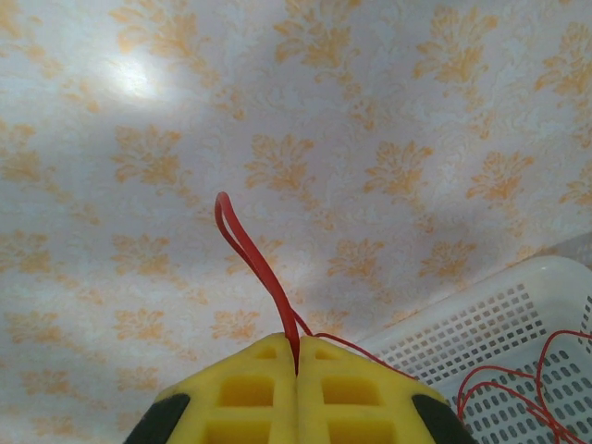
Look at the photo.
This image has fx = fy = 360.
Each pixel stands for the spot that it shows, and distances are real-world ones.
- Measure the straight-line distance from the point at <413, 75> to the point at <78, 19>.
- 8.2 inches
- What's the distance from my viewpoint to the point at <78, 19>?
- 8.0 inches
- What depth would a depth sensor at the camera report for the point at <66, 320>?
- 13.4 inches
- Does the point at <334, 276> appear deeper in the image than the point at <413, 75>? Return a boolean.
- True
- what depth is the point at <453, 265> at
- 14.2 inches
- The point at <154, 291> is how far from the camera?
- 13.1 inches
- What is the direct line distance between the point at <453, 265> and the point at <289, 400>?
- 13.3 inches
